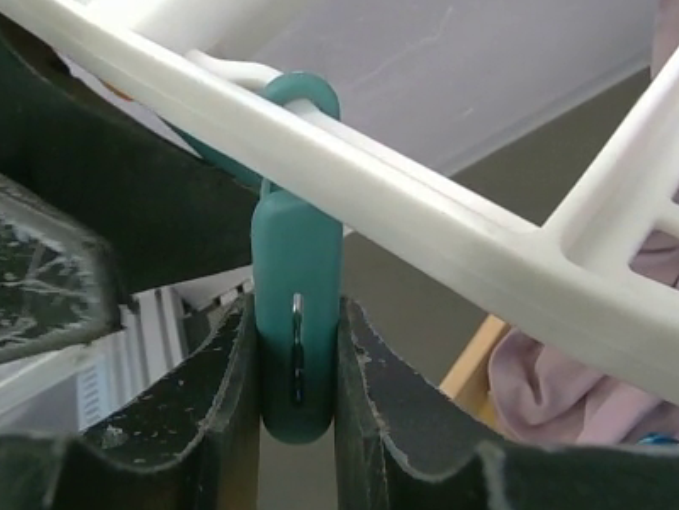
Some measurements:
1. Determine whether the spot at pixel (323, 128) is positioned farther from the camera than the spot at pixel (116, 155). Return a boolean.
False
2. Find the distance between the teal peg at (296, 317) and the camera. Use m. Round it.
It's 0.12 meters away.
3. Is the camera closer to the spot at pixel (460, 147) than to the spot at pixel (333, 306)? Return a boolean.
False
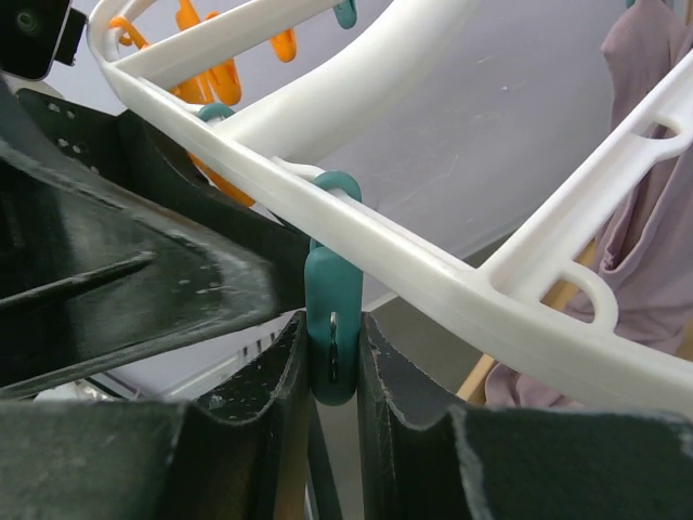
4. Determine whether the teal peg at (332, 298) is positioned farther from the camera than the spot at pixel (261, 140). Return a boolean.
False
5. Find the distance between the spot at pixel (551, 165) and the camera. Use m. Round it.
It's 0.71 meters away.
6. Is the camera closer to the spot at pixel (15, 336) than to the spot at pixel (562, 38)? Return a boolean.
True
